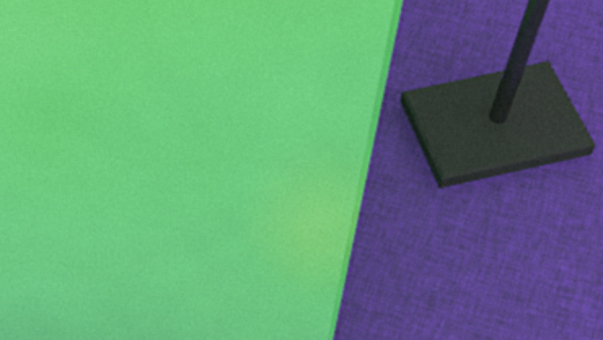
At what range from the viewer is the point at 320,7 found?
408 millimetres

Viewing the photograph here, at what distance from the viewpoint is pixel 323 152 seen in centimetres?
47.9

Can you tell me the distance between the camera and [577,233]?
77.9 centimetres

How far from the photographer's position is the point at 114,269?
0.56 meters

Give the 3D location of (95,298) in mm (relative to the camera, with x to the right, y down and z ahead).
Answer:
(-114, 71, 592)

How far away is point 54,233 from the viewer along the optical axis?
538 millimetres

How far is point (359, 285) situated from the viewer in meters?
0.74

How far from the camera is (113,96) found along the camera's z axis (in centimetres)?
45.0

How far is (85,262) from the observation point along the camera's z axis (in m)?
0.56

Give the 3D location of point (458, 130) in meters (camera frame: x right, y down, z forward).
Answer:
(0.112, -0.027, 0.806)

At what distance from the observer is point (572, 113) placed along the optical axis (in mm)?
822
